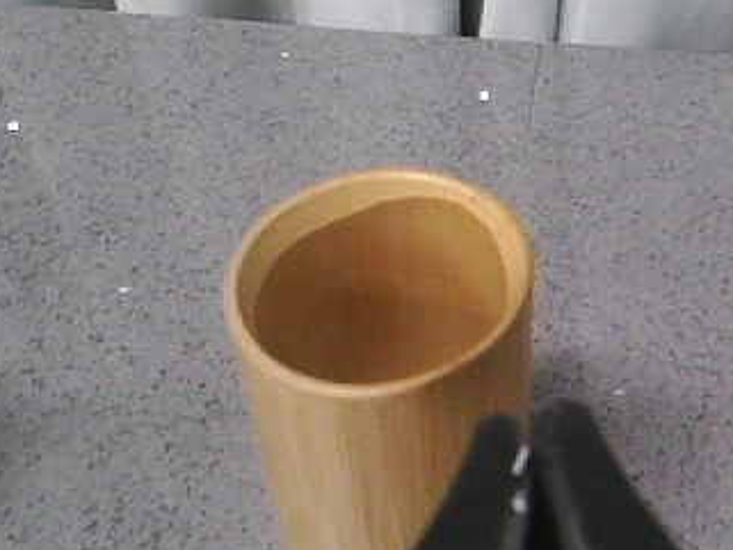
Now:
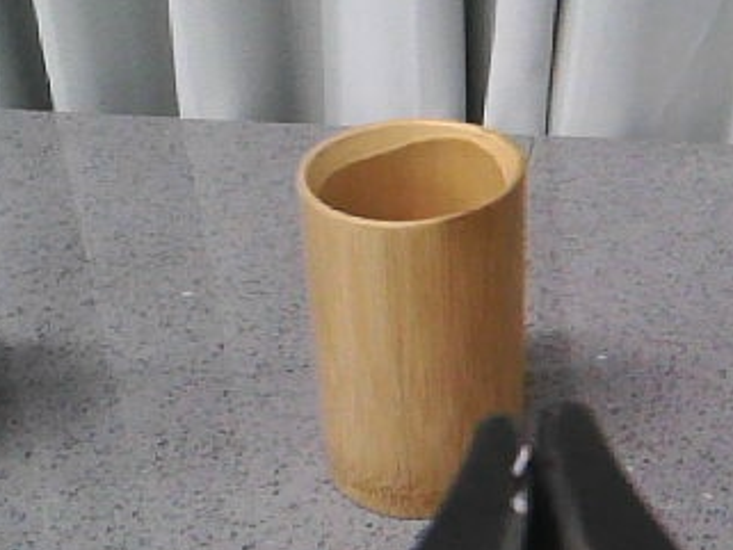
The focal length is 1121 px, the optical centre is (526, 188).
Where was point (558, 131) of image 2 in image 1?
[570, 36]
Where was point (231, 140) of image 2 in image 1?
[178, 47]
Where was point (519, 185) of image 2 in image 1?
[526, 298]
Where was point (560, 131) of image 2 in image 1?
[573, 36]
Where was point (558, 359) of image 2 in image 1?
[569, 394]
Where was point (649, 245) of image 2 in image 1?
[678, 215]
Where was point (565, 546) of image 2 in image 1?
on the gripper
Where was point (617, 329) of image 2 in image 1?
[640, 347]
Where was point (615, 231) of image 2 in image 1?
[638, 193]
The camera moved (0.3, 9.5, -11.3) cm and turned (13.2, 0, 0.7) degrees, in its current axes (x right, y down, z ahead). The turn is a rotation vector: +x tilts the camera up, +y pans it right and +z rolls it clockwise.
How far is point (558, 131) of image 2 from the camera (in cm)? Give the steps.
Same point in image 1: (570, 36)
Lens distortion: small
With the camera's turn undone = (570, 36) rotated by (-13.2, 0, -0.7) degrees = (570, 295)
Shift in y = 295 - 131 = 164 px
Pixels from centre = 295 - 188 = 107 px
Depth = (focal length · move down - pixels from centre · move ahead) / shift = (1121 · 9.5 - 107 · (-11.3)) / 164 = (10649.5 - (-1209.1)) / 164 = 11858.6 / 164 = 72.3 cm
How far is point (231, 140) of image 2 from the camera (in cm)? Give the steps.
Same point in image 1: (178, 47)
Lens distortion: small
With the camera's turn undone = (178, 47) rotated by (-13.2, 0, -0.7) degrees = (179, 311)
Shift in y = 311 - 140 = 171 px
Pixels from centre = 311 - 188 = 123 px
Depth = (focal length · move down - pixels from centre · move ahead) / shift = (1121 · 9.5 - 123 · (-11.3)) / 171 = (10649.5 - (-1389.9)) / 171 = 12039.4 / 171 = 70.4 cm
